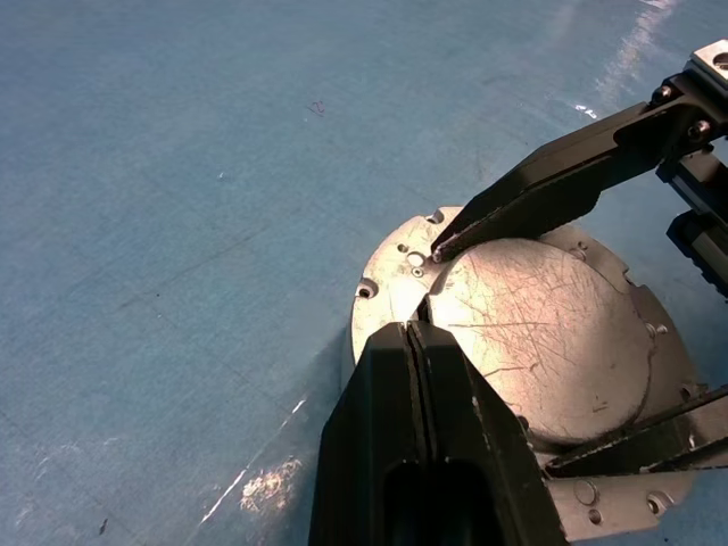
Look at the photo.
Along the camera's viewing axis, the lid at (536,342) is 0.103 m out.
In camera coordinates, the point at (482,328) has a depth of 0.103 m.
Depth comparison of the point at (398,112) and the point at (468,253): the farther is the point at (398,112).
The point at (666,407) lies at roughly 0.105 m from the camera.
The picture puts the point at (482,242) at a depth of 0.123 m.
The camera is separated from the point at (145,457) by 0.120 m.
